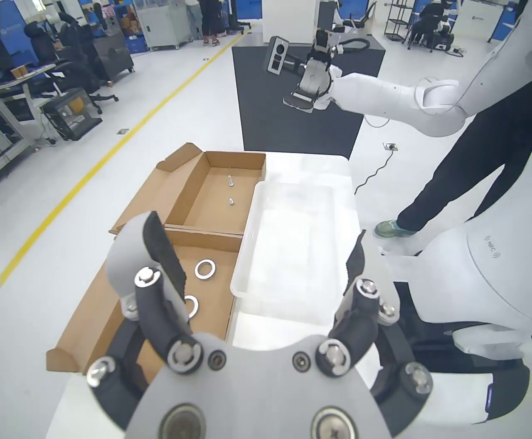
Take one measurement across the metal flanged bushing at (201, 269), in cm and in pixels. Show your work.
Actual span ≈ 5.2 cm
Opposite edges: (194, 269), (215, 269)
Span in pixels = 215 - 194 = 21 px
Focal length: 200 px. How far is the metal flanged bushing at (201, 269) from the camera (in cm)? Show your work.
Distance = focal length × actual span / span in pixels = 200 × 5.2 / 21 = 49.5 cm
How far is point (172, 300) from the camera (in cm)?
7.8
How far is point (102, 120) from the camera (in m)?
2.503
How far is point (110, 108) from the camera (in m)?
2.719
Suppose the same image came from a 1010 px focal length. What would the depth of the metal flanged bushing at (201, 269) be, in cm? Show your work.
Distance = focal length × actual span / span in pixels = 1010 × 5.2 / 21 = 250.1 cm
